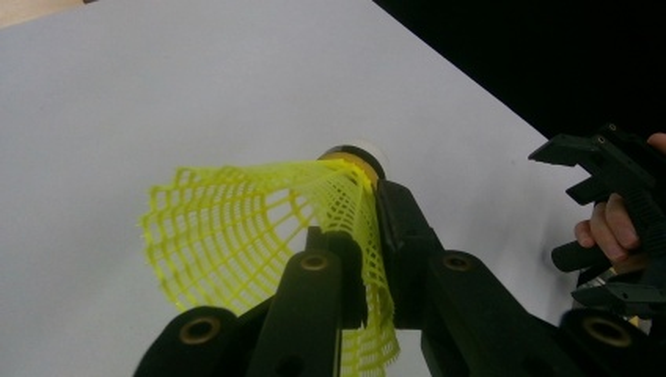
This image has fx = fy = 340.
How far is the spot at pixel <473, 112> from me, looking through this camera? Use centimeters. Answer: 40.3
I want to know how far the spot at pixel <121, 25> is from the spot at pixel <629, 256>. Use centimeters. Answer: 43.9
Okay, the spot at pixel <121, 25> versus the spot at pixel <629, 256>: which one's closer to the camera? Answer: spot at pixel <629, 256>
Along the optical axis, what's the offset from the spot at pixel <468, 239> to the spot at pixel <585, 175>? Use centimeters. Answer: 11.0
Not the pixel distance, the real one: how far is the spot at pixel <162, 139> from the spot at pixel <137, 183>? Use centimeters. Answer: 4.0
how far away is the spot at pixel <162, 139> from the camera in this shot
Use centimeters. Answer: 25.5
Give the depth of the spot at pixel <137, 183> relative to the camera. Use centimeters. Answer: 23.4
